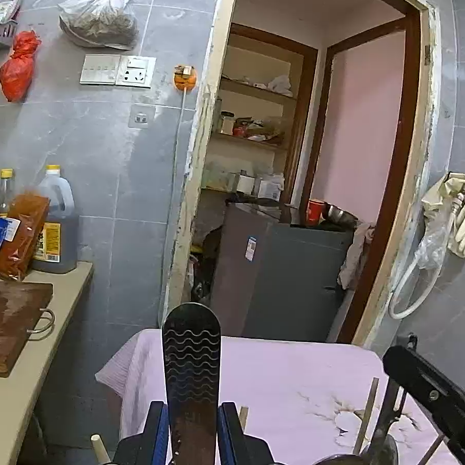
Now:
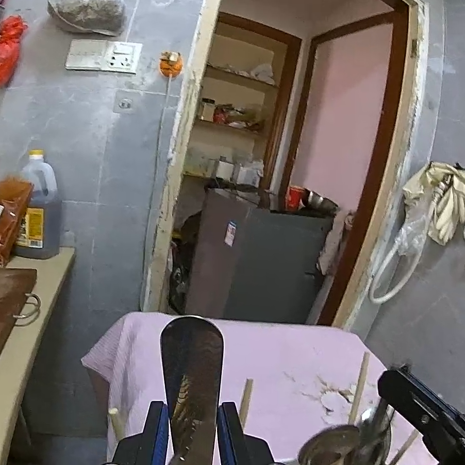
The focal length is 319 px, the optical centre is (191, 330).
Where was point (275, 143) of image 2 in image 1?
[295, 156]
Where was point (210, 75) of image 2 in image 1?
[227, 88]
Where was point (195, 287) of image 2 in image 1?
[215, 302]
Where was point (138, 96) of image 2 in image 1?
[153, 110]
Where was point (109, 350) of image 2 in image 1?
[122, 366]
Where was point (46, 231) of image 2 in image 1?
[63, 246]
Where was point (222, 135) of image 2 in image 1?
[242, 149]
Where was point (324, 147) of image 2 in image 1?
[343, 159]
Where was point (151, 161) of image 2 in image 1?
[167, 175]
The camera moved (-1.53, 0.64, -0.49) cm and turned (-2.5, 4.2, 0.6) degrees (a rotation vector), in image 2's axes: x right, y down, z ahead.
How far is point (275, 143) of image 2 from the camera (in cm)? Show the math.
Same point in image 1: (295, 156)
Lens distortion: too large to triangulate
Estimated depth ≈ 176.7 cm
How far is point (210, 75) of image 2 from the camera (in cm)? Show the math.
Same point in image 1: (227, 88)
Lens distortion: too large to triangulate
Estimated depth ≈ 158.8 cm
